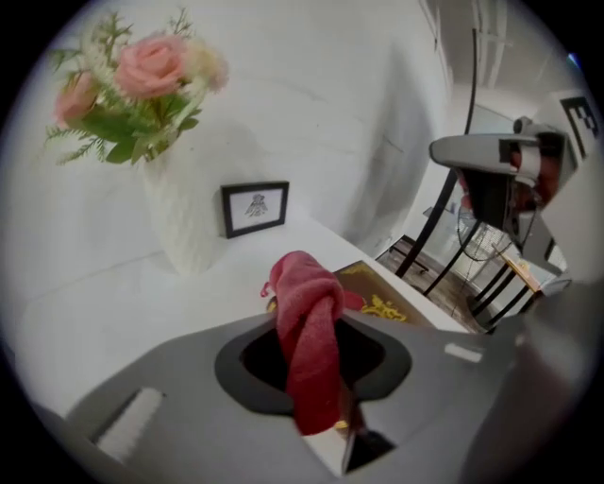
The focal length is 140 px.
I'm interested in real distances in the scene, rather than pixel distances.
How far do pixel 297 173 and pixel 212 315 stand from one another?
0.327m

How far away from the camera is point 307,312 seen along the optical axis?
8.7cm

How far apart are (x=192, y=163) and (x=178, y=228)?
0.397 feet

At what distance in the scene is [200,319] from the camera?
0.146 meters

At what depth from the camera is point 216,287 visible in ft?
0.623

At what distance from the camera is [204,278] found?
0.648 feet

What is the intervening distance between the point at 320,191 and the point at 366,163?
245 mm

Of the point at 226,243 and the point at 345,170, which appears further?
the point at 345,170

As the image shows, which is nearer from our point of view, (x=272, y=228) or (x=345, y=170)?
(x=272, y=228)

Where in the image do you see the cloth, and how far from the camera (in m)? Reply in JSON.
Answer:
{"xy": [308, 327], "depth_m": 0.078}

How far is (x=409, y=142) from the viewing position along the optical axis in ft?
2.001

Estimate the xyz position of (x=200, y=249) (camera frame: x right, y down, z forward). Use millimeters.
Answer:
(-154, 12, 184)

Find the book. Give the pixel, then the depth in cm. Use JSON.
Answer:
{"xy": [389, 304], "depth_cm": 15.0}

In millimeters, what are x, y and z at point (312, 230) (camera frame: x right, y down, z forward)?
(22, -28, 366)

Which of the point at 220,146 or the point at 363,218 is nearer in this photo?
the point at 220,146

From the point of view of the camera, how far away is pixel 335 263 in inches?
10.89

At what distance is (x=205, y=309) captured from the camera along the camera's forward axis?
0.159m

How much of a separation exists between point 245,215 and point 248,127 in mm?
170

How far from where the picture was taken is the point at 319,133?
0.966 ft
